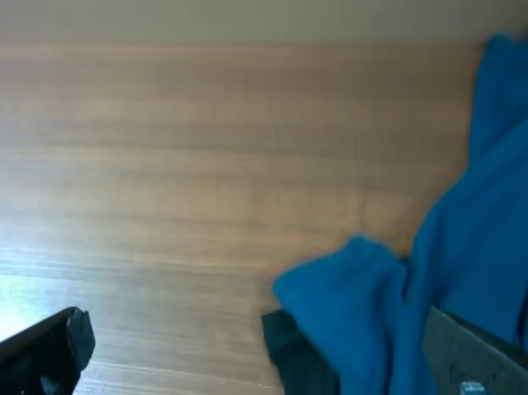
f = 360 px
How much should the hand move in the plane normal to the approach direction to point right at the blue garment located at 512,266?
right 22.0cm; down 11.6cm
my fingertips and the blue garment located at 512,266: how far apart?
31.0cm
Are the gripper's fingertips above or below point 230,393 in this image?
above
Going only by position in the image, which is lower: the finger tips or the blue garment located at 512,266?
the finger tips
